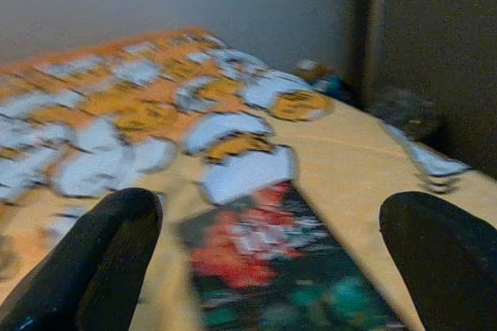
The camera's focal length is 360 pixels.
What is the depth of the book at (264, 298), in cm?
31.1
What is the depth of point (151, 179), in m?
0.485
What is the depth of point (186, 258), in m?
0.353
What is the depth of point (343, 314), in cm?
28.3
